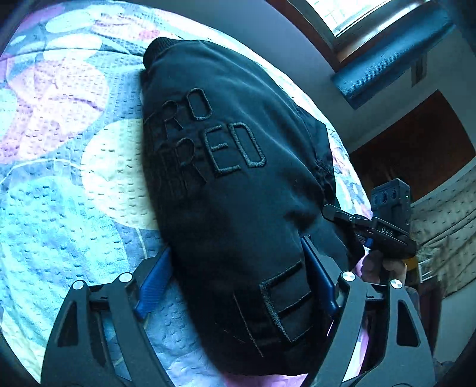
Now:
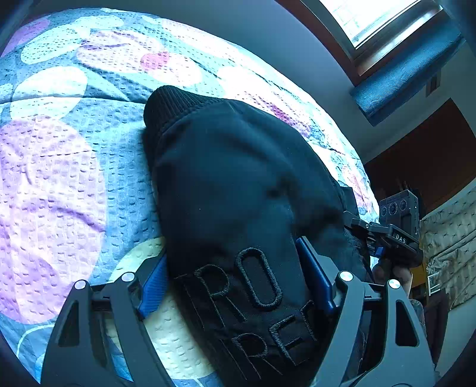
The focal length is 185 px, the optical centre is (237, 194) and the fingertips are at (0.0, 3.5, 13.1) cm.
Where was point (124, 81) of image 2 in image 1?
[127, 43]
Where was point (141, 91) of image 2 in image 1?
[139, 48]
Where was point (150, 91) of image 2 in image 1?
[145, 48]
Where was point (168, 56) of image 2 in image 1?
[158, 32]
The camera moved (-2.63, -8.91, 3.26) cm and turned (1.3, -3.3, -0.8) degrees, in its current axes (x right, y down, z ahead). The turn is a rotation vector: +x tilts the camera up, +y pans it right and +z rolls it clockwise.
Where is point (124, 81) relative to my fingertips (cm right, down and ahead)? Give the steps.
Same point in image 1: (127, 43)
Lens distortion: too large to triangulate
Estimated depth ≈ 12.7 cm
Right of the camera ≈ -10.8 cm
Down from the camera ≈ -10.7 cm
From the fingertips = (right, down, depth) - fingertips = (-10.8, -10.7, 12.7) - (0.0, 3.5, 13.1) = (-10.8, -14.2, -0.4) cm
Would the fingertips close on that exact spot? no
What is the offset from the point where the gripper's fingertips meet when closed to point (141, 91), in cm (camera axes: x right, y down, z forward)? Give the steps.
Same point in image 1: (139, 48)
Lens distortion: too large to triangulate
Estimated depth ≈ 13.9 cm
Right of the camera ≈ -9.1 cm
Down from the camera ≈ -9.8 cm
From the fingertips = (right, down, depth) - fingertips = (-9.1, -9.8, 13.9) - (0.0, 3.5, 13.1) = (-9.1, -13.3, 0.8) cm
Would the fingertips close on that exact spot? no
